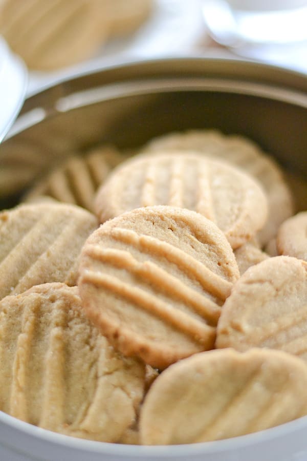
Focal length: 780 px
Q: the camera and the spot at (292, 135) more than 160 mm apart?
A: yes
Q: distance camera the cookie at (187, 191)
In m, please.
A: 0.282 m
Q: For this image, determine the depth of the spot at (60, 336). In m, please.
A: 0.238 m
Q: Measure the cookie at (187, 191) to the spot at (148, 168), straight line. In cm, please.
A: 2.0 cm
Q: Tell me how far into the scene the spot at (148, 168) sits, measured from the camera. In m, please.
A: 0.293 m
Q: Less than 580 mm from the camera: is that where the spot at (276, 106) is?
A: yes
